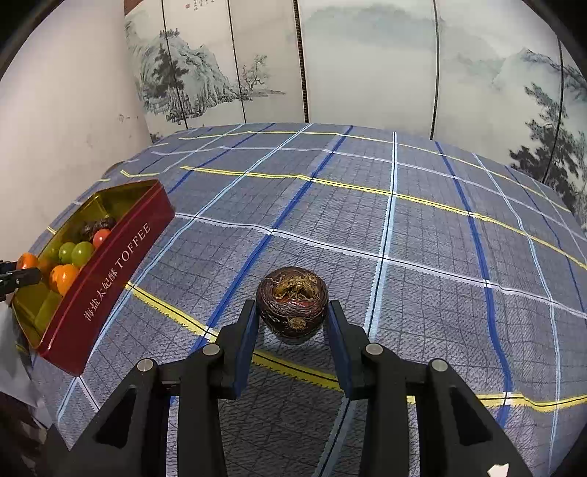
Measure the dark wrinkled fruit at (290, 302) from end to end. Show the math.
Real span ~ 3.7 cm
Edges: (285, 337), (297, 267)
Apparent span = sqrt((297 - 285)**2 + (337 - 267)**2) = 71 px
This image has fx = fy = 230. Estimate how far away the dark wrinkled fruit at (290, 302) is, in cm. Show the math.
Depth = focal length * real span / apparent span = 230 * 3.7 / 71 = 12.0 cm
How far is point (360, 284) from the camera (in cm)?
16.2
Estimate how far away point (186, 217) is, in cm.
25.0
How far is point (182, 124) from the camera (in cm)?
127.3
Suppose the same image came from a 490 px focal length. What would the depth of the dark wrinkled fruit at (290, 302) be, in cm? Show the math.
Depth = focal length * real span / apparent span = 490 * 3.7 / 71 = 25.5 cm
